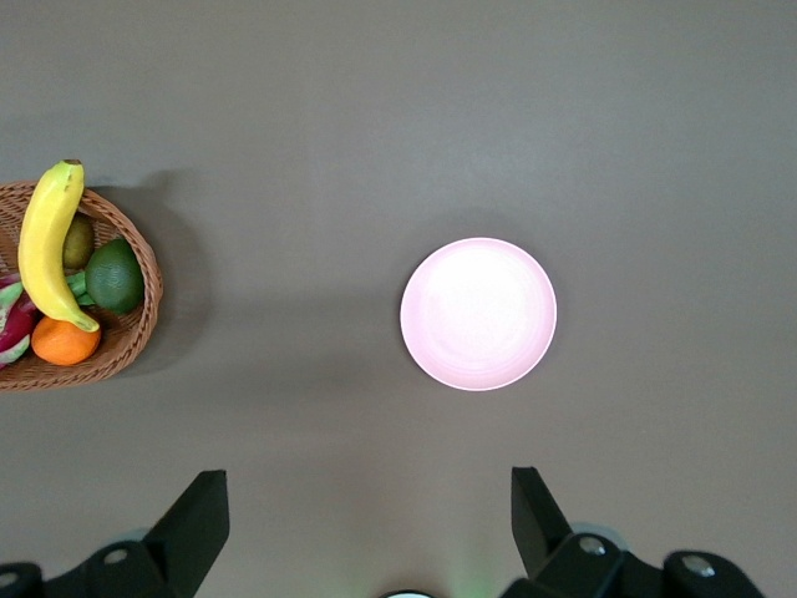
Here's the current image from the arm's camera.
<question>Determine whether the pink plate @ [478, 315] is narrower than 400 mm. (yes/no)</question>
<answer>Yes</answer>
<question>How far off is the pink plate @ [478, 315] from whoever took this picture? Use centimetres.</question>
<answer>62.3</answer>
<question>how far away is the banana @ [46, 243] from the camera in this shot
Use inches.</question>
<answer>20.7</answer>
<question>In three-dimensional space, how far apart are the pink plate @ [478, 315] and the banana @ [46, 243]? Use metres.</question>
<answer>0.508</answer>
